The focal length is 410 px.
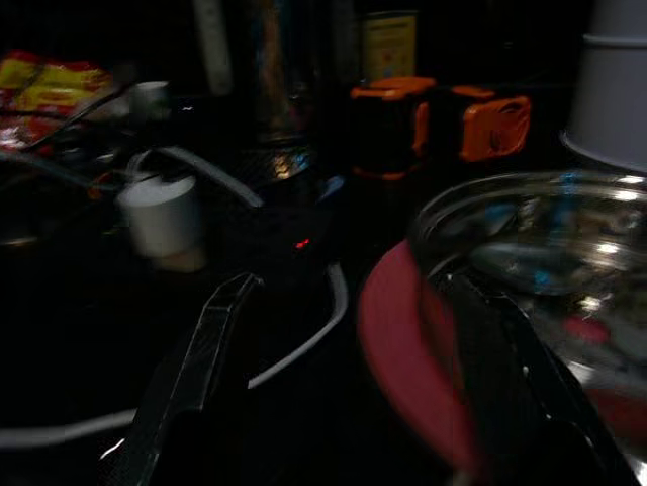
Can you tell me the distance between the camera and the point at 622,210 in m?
0.22

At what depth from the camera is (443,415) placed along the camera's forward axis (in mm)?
149

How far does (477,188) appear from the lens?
0.23 meters

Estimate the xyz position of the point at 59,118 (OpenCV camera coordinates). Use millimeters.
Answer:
(-303, -134, 458)

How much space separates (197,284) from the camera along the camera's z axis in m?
0.22

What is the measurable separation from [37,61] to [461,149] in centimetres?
54.7

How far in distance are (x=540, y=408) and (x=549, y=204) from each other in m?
0.19

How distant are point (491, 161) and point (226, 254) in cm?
30.2

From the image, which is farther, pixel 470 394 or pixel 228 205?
pixel 228 205

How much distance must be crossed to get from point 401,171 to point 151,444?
0.37 m

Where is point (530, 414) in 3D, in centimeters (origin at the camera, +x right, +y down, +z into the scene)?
(3.4, 2.9, 6.8)

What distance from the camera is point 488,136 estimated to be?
404 millimetres

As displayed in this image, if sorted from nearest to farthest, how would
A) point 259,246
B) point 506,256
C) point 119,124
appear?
1. point 506,256
2. point 259,246
3. point 119,124

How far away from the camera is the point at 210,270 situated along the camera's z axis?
0.751 ft

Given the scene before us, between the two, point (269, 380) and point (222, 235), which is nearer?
point (269, 380)

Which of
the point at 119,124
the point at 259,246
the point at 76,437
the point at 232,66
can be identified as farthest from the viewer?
the point at 119,124

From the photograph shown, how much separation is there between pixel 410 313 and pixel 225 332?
0.450 feet

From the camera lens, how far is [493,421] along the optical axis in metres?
0.08

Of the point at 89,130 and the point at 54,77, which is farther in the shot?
the point at 54,77

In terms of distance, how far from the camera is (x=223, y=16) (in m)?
0.36

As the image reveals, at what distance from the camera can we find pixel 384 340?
0.607 feet

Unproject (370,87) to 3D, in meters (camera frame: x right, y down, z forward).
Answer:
(0.040, -0.145, 0.395)

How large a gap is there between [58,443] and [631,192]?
0.982 feet
